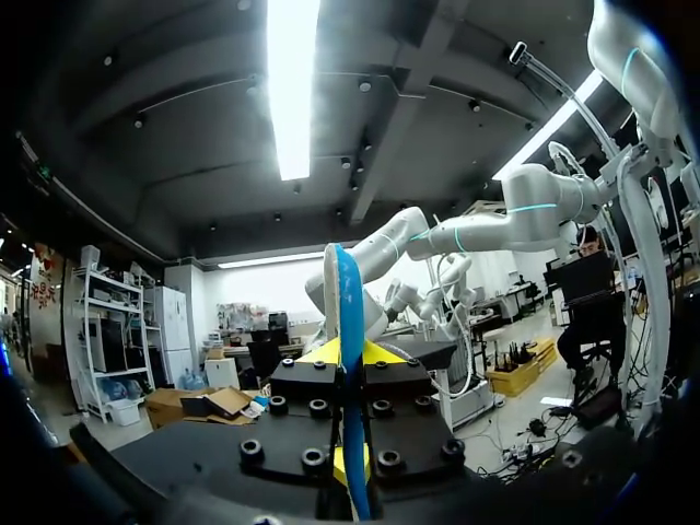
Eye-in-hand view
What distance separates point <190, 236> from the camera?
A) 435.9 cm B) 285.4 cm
A)
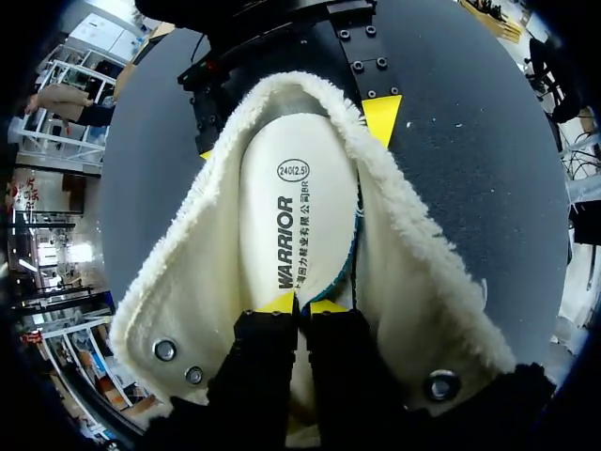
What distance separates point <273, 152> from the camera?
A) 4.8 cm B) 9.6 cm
B)
